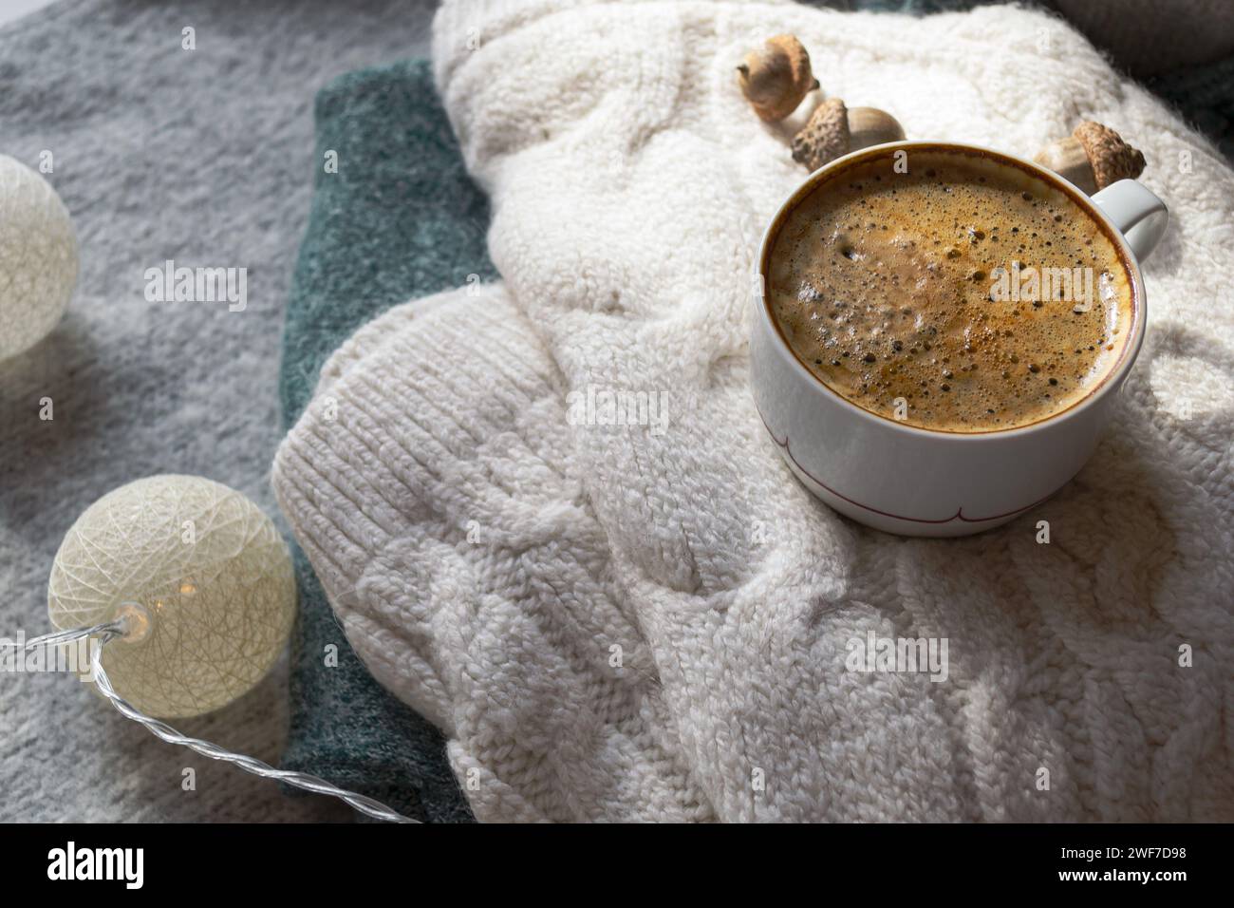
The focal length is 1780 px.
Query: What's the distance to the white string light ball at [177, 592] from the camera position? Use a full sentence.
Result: In this image, the depth of the white string light ball at [177, 592] is roughly 0.481 m.
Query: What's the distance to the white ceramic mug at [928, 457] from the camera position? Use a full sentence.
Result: In this image, the depth of the white ceramic mug at [928, 457] is roughly 0.387 m.
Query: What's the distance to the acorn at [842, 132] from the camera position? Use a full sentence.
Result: In this image, the depth of the acorn at [842, 132] is roughly 0.466 m.
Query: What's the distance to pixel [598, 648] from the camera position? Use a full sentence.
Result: In this image, the depth of pixel [598, 648] is roughly 0.428 m.
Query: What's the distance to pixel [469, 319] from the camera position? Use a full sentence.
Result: In this image, the depth of pixel [469, 319] is roughly 0.467 m.
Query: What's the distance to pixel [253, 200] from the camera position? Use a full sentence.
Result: In this image, the depth of pixel [253, 200] is roughly 0.654 m.
